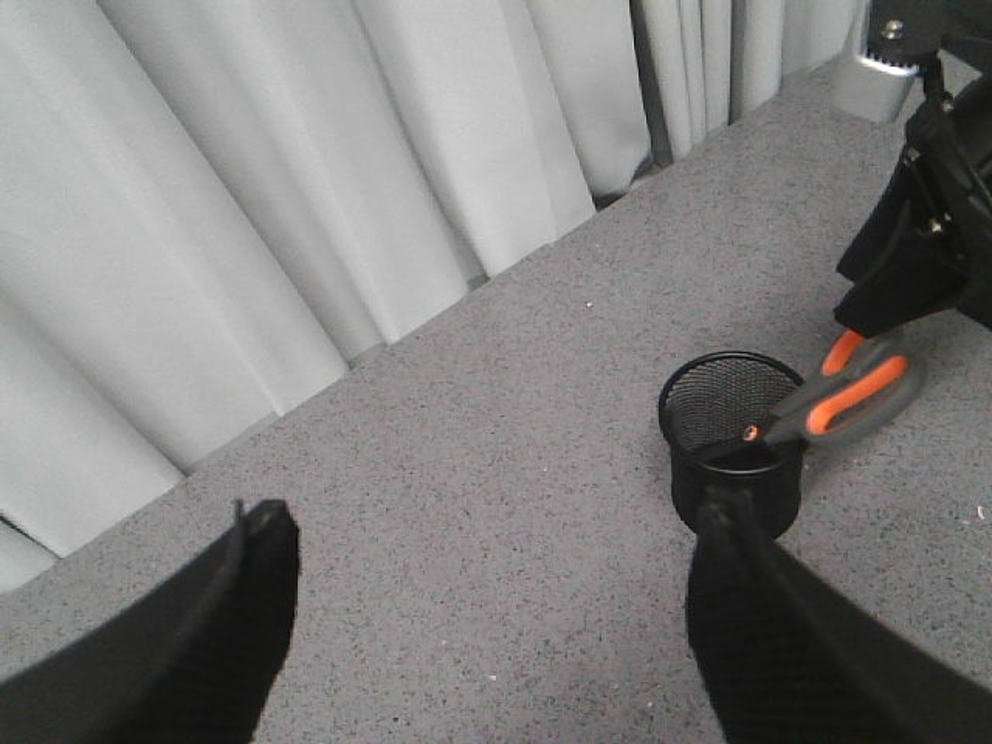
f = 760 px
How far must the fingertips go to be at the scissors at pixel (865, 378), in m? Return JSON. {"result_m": 0.34}
